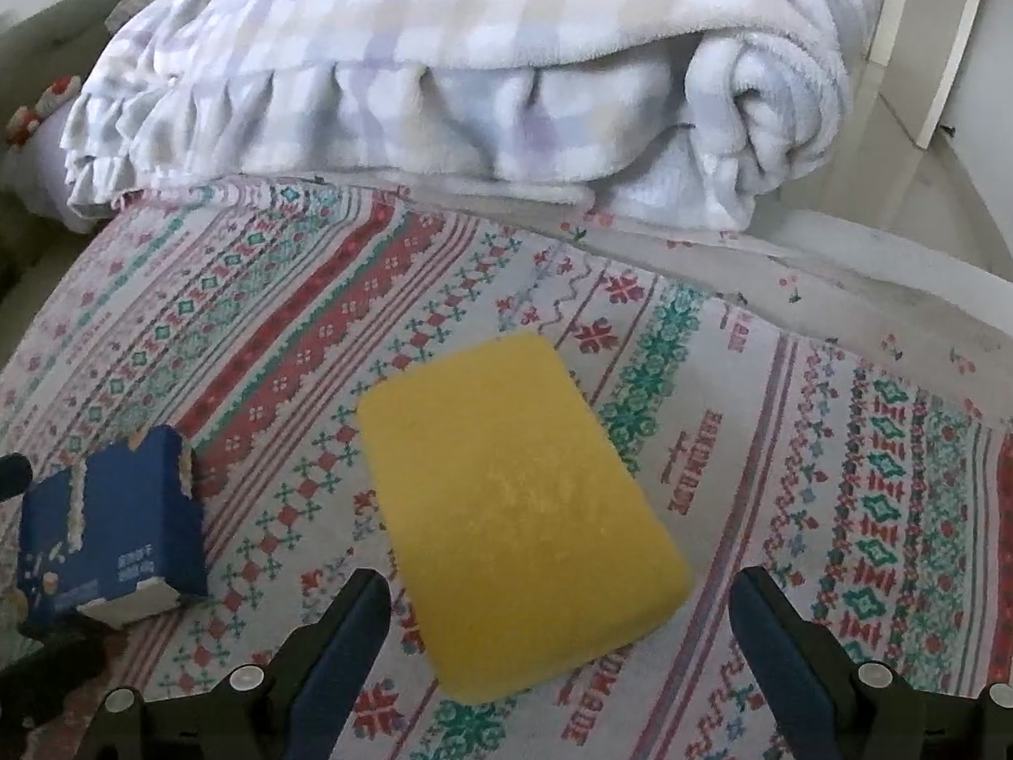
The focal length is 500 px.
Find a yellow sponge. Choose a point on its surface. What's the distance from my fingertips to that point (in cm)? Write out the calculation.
Where the fingertips would meet: pixel (567, 579), depth ≈ 12.9 cm
Yellow sponge: pixel (514, 507), depth ≈ 11.1 cm
Ahead = object depth - fingertip depth = 11.1 - 12.9 = -1.8 cm
Right of the fingertips ≈ -1.2 cm
Down from the fingertips ≈ -2.2 cm
Distance = √(ahead² + right² + down²) = √((-1.8)² + (-1.2)² + (-2.2)²) = 3.1 cm
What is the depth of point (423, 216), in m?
0.21
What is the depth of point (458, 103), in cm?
16.1
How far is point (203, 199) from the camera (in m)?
0.24
